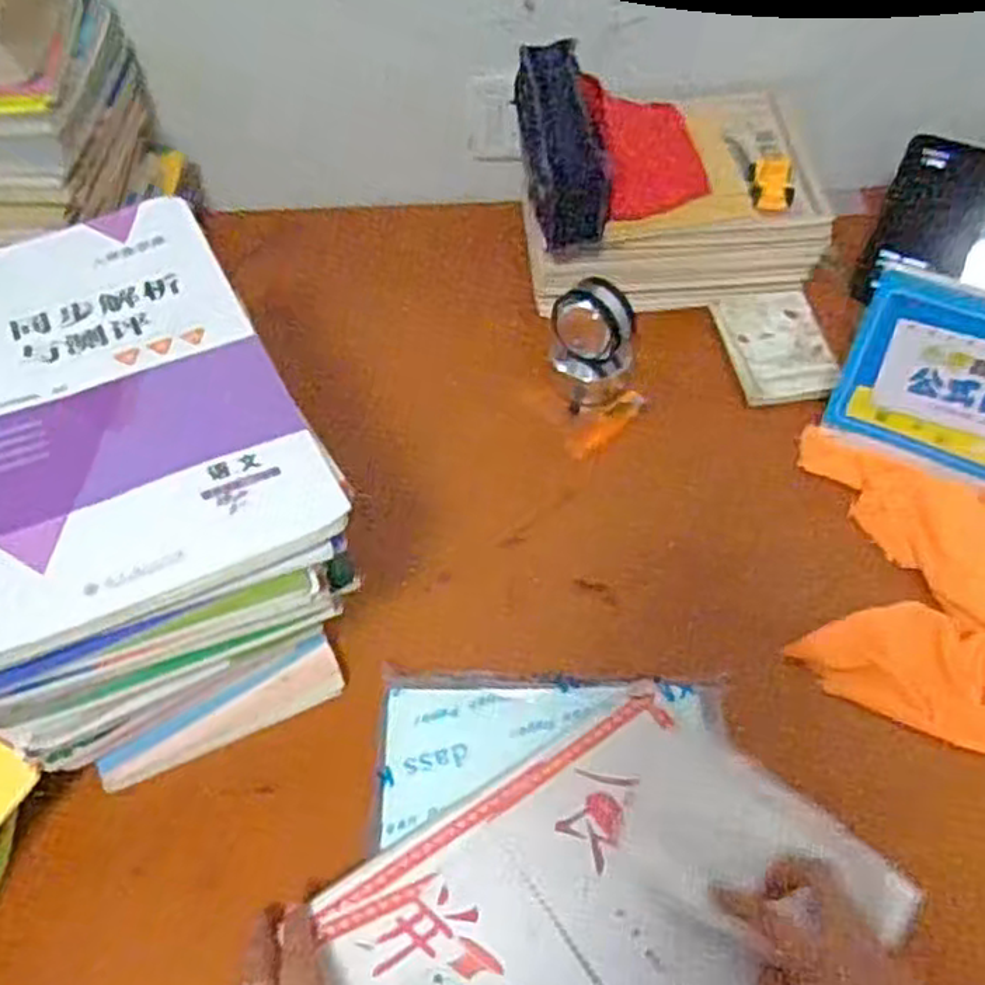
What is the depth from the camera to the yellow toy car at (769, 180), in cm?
82.3
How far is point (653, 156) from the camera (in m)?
0.768
